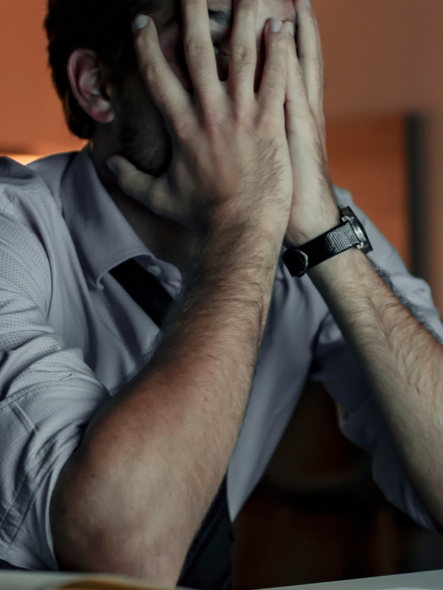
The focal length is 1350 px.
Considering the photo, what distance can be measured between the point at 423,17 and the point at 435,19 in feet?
0.14

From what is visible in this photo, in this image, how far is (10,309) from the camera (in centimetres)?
112

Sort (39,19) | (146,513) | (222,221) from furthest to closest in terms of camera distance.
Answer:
(39,19), (222,221), (146,513)

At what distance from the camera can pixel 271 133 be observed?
1.29m

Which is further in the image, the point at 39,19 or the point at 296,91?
the point at 39,19

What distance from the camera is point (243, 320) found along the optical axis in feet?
3.67

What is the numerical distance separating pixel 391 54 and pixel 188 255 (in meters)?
2.26

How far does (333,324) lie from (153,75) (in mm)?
339

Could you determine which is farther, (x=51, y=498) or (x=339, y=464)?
(x=339, y=464)

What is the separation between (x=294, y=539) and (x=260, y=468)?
0.90 feet

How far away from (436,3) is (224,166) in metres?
2.32

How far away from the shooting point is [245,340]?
3.62ft

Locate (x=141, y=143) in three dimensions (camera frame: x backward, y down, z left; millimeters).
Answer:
(-1355, -152, 80)

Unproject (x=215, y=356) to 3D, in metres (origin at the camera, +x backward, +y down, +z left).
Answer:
(-1.06, 0.05, 0.00)

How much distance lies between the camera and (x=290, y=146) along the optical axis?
133cm

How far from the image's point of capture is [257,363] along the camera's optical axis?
4.16ft

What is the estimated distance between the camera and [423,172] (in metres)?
3.48

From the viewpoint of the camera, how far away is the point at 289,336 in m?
1.43

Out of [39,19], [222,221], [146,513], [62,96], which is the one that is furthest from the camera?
[39,19]

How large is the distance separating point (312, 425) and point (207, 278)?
616mm

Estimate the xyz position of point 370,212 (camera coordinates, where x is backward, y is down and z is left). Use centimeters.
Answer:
(-356, -22, -39)

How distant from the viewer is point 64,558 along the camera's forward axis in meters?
0.95

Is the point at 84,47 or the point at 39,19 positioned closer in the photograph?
the point at 84,47
